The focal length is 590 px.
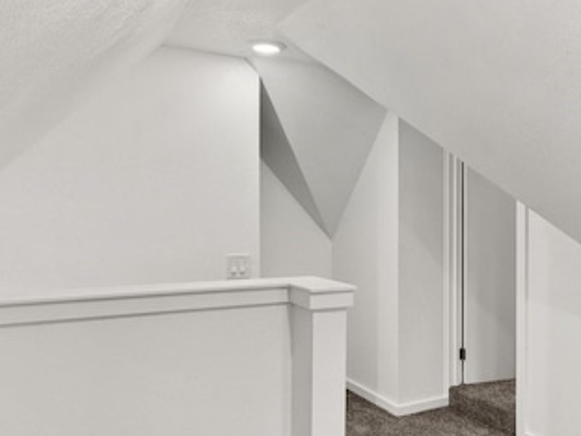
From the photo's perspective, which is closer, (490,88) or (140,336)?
(490,88)

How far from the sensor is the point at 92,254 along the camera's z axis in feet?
9.90

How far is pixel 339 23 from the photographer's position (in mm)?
2064

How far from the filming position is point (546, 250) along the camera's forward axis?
2792mm

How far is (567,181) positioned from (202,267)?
2021 millimetres

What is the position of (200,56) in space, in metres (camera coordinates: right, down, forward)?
(-0.45, -0.84, 3.23)

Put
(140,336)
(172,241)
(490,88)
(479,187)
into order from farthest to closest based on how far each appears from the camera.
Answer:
(479,187)
(172,241)
(140,336)
(490,88)

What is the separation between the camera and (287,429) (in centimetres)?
219

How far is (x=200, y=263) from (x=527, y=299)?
1.74 metres

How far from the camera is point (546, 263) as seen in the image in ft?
9.17

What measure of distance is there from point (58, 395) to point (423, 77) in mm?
1508

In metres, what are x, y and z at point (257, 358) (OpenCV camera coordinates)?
(-0.11, 0.51, 2.15)

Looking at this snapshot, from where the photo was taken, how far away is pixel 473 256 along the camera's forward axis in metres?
3.96

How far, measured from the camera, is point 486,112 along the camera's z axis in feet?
5.83

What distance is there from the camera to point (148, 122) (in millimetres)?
3120

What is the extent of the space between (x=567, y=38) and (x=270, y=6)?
51.1 inches

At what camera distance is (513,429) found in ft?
10.2

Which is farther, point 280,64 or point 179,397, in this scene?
point 280,64

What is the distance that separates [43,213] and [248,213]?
3.25 feet

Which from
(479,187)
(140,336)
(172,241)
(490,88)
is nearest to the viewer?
(490,88)

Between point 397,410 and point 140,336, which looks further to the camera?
point 397,410

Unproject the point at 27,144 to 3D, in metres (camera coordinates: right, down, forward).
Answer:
(-1.00, -0.28, 2.48)

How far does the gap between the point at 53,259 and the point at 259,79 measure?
1429mm
